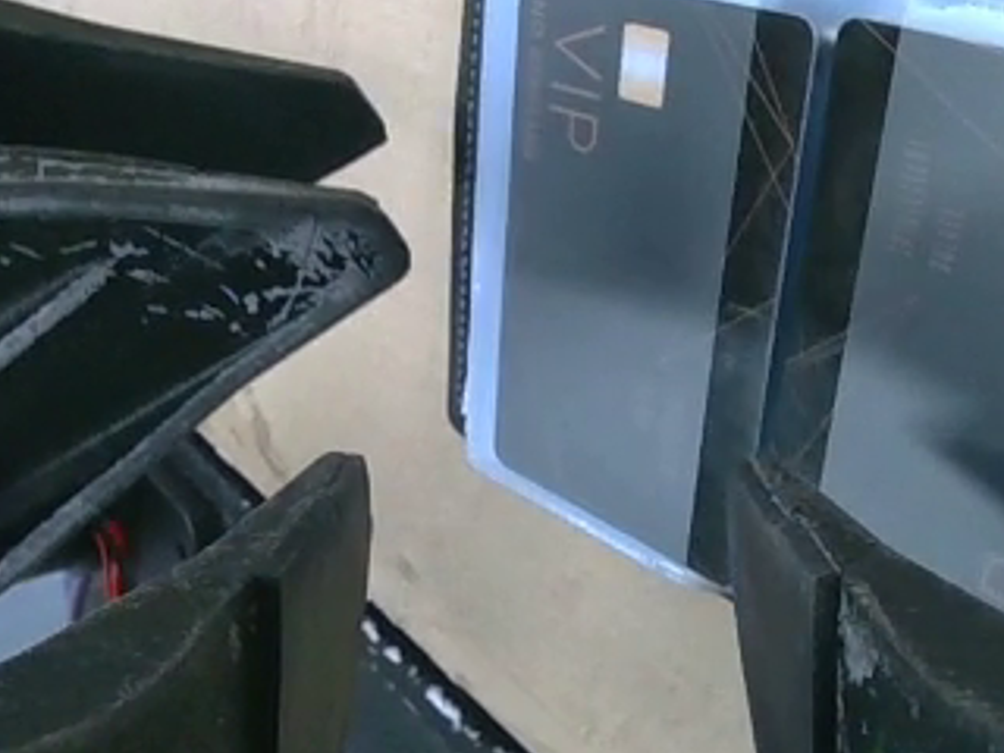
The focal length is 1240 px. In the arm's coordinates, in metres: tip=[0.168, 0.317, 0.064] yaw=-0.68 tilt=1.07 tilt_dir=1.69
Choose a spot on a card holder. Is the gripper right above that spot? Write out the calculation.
Card holder: pixel (763, 167)
Going straight down, the gripper lands at: (783, 418)
Offset right in the picture ≈ -0.003 m
Offset up in the picture ≈ 0.035 m
Picture right, in the arm's axes = (cos(yaw), sin(yaw)) = (cos(-0.68), sin(-0.68)) = (0.778, -0.629)
Picture up, in the arm's axes = (-sin(yaw), cos(yaw)) = (0.629, 0.778)
Move = offset right × picture right + offset up × picture up = -0.003 × (0.778, -0.629) + 0.035 × (0.629, 0.778) = (0.020, 0.029) m
New position = tip + move = (0.168, 0.317) + (0.020, 0.029) = (0.188, 0.346) m
Length of the move = √(0.020² + 0.029²) = 0.035 m
Lined up (within 0.02 m)? 0.035 ≥ 0.02, so no
